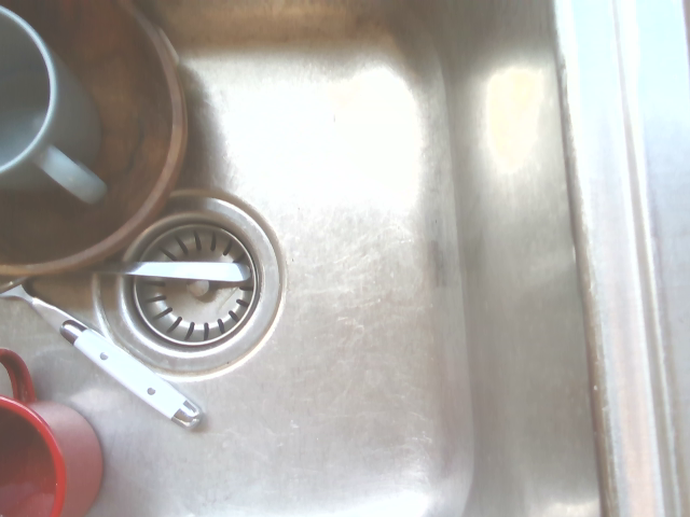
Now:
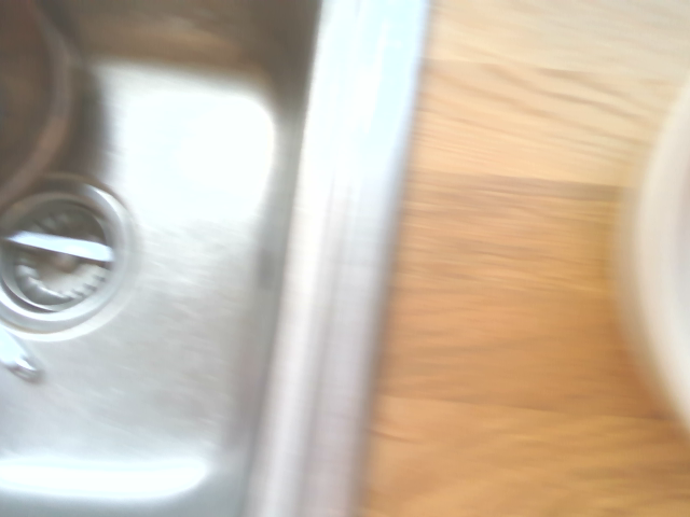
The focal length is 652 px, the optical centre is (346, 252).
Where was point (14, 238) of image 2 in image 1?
[147, 274]
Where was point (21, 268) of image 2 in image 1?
[157, 304]
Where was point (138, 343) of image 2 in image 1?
[306, 369]
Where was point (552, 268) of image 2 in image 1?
out of view
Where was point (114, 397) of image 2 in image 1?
[292, 435]
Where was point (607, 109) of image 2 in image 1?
out of view
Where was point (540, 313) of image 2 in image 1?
out of view
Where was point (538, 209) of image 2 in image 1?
out of view
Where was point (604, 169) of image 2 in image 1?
out of view
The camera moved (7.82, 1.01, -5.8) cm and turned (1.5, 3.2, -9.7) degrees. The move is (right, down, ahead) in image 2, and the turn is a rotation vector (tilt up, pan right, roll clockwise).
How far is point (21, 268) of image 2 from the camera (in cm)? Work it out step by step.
In image 1: (157, 304)
Lens distortion: small
Without the rotation = (157, 304) rotated by (-1.5, -3.2, 9.7) degrees = (109, 286)
Disparity in x = 109 - 21 = 88 px
Pixels from centre = 109 - 346 = -237 px
Depth = (focal length × move right - pixels from centre × move ahead) / disparity = (652 × 7.82 - (-237) × (-5.8)) / 88 = (5098.64 - 1374.6) / 88 = 3724.04 / 88 = 42.3 cm
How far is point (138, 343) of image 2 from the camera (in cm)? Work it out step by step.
In image 1: (306, 369)
Lens distortion: small
Without the rotation = (306, 369) rotated by (-1.5, -3.2, 9.7) degrees = (248, 376)
Disparity in x = 248 - 138 = 110 px
Pixels from centre = 248 - 346 = -98 px
Depth = (focal length × move right - pixels from centre × move ahead) / disparity = (652 × 7.82 - (-98) × (-5.8)) / 110 = (5098.64 - 568.4) / 110 = 4530.24 / 110 = 41.2 cm
